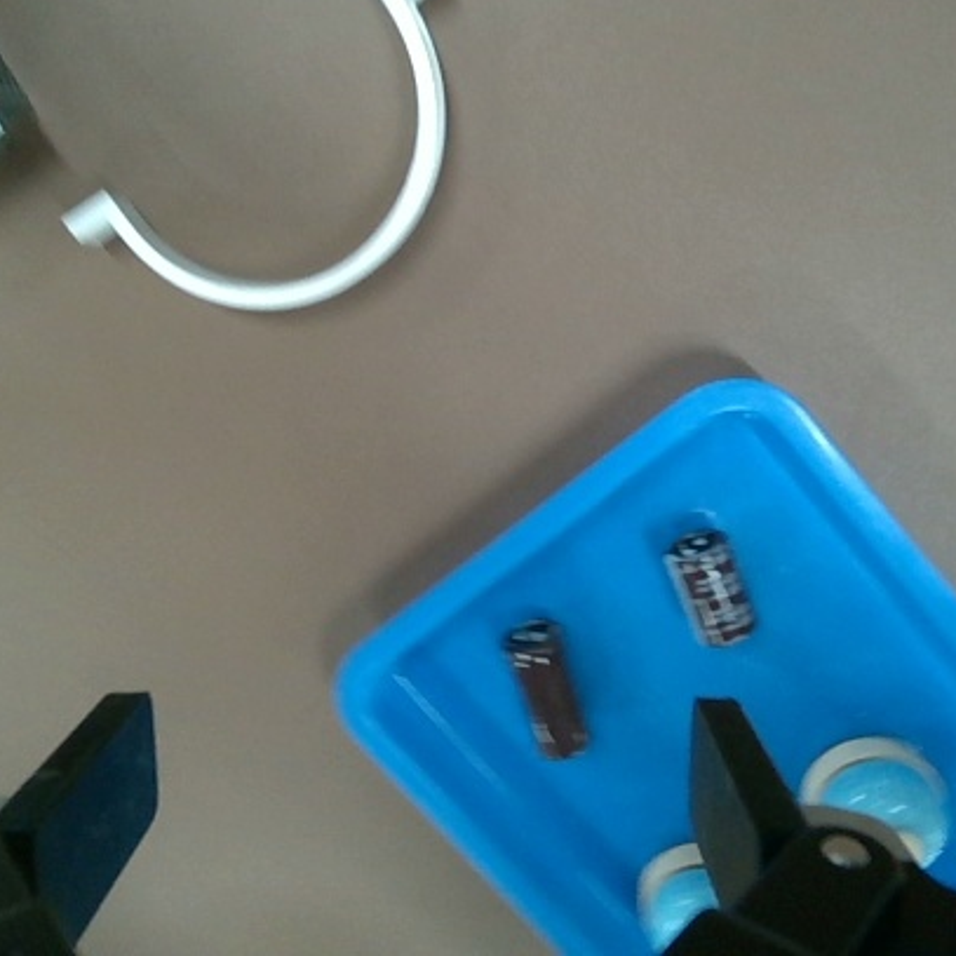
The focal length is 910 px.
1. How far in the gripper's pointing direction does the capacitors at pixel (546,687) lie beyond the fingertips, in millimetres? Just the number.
257
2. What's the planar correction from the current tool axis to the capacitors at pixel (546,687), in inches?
right 1.6, down 3.7
